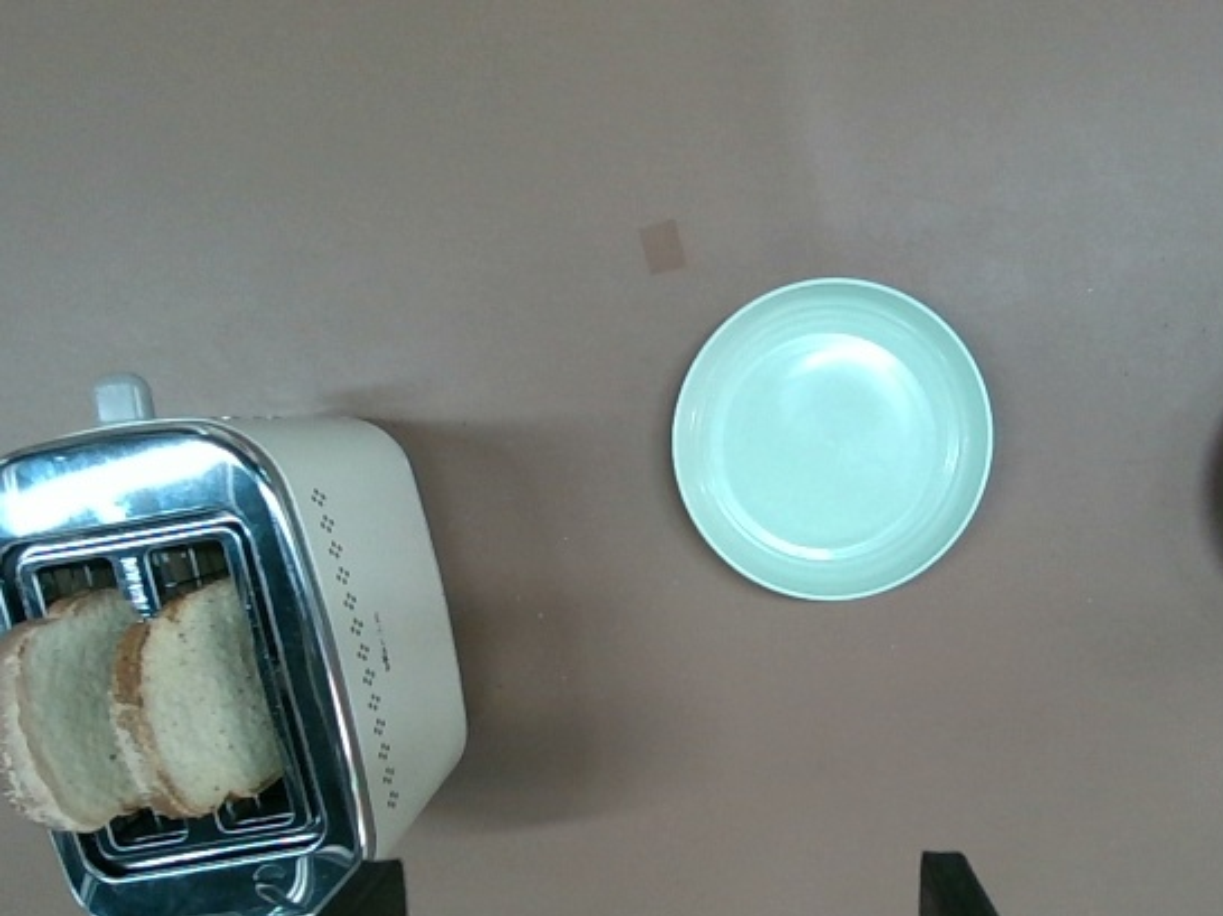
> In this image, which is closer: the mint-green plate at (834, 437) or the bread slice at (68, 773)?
bread slice
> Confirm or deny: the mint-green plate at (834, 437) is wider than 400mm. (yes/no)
No
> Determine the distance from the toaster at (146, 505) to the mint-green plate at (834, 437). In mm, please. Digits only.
373
